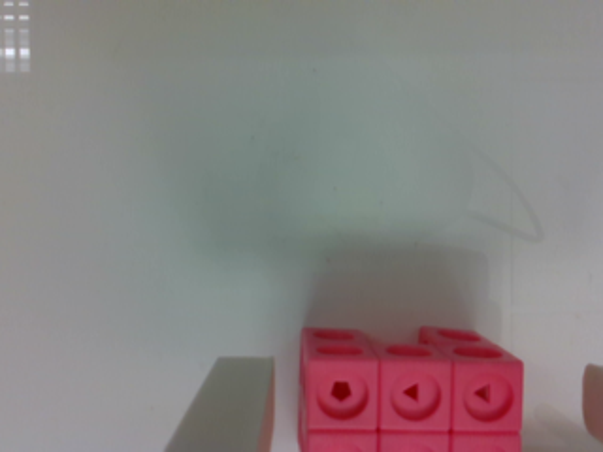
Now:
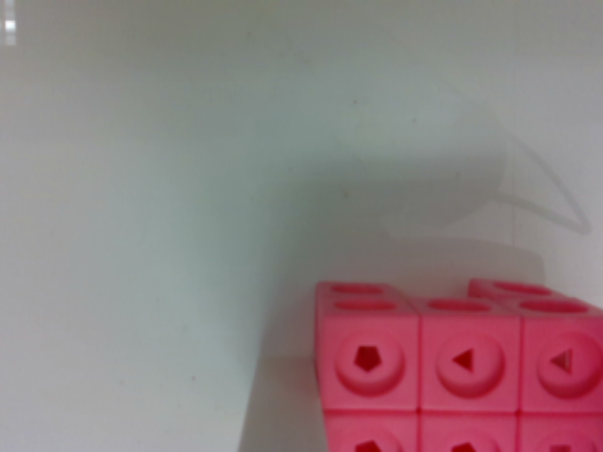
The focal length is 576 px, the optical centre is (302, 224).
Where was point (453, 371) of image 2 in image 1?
[403, 401]
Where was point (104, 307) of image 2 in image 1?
[140, 347]
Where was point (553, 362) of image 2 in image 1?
[476, 394]
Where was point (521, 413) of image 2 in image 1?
[452, 431]
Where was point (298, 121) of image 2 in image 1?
[292, 203]
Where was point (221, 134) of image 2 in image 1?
[232, 214]
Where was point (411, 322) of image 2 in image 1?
[373, 365]
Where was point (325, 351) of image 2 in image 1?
[309, 385]
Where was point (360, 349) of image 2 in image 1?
[335, 384]
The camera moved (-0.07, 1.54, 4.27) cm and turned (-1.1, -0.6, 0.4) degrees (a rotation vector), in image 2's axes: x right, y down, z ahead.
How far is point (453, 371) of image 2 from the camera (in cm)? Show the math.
Match in image 1: (403, 401)
Lens distortion: small
Without the rotation = (403, 401) rotated by (1.1, 0.6, -0.4) degrees = (410, 389)
Disparity in x = 410 - 453 = -43 px
Pixels from centre = 410 - 302 = 108 px
Depth = (focal length * move right - pixels from centre * move ahead) / disparity = (576 * (-0.07) - 108 * 4.27) / (-43) = (-40.32 - 461.16) / (-43) = -501.48 / (-43) = 11.7 cm
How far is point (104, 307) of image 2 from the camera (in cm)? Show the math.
Match in image 1: (140, 347)
Lens distortion: small
Without the rotation = (140, 347) rotated by (1.1, 0.6, -0.4) degrees = (148, 336)
Disparity in x = 148 - 104 = 44 px
Pixels from centre = 148 - 302 = -154 px
Depth = (focal length * move right - pixels from centre * move ahead) / disparity = (576 * (-0.07) - (-154) * 4.27) / 44 = (-40.32 - (-657.58)) / 44 = 617.26 / 44 = 14.0 cm
